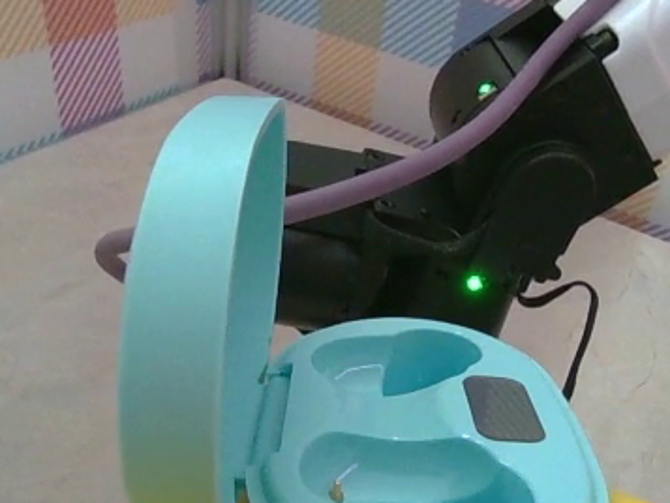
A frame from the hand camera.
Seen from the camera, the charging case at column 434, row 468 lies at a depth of 8.1 centimeters.
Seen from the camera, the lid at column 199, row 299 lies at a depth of 5.6 centimeters.
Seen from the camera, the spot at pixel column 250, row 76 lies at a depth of 99.3 centimeters.
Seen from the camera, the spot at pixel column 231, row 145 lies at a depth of 6.4 centimeters.
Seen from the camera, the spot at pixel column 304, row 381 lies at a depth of 9.1 centimeters.
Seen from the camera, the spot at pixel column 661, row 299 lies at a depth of 62.8 centimeters.
